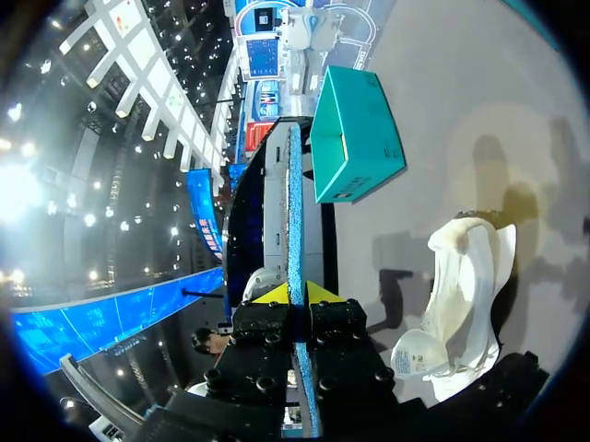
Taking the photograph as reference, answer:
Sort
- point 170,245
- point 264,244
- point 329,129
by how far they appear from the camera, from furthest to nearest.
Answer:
point 170,245
point 264,244
point 329,129

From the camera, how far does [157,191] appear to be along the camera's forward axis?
15.804 feet

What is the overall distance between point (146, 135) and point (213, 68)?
4191mm

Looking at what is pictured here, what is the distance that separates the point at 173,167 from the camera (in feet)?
17.81

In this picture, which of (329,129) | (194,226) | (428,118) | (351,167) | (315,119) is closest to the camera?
(428,118)

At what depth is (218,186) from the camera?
6.46 m

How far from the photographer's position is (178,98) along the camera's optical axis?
16.228ft

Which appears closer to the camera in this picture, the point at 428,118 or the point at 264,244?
the point at 428,118

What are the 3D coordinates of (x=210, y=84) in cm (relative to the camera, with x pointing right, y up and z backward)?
(-353.1, 511.5, -599.3)

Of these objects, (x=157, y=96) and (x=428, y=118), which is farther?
(x=157, y=96)

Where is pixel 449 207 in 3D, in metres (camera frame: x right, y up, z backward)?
(0.245, 0.008, -0.251)

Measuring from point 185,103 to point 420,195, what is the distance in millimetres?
7632

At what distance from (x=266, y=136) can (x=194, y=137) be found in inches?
194.45

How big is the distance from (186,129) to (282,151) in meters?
5.13

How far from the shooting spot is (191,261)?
6.05 meters

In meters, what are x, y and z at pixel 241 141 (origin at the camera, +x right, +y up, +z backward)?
(-2.119, 2.591, -6.595)

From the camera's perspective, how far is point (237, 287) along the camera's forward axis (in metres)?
2.63

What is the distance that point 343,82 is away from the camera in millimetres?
394

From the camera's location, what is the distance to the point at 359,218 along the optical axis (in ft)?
2.17

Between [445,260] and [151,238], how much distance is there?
6.33 meters

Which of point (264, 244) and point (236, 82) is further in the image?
point (236, 82)

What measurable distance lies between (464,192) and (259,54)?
7435mm

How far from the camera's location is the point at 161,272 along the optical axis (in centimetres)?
478.0
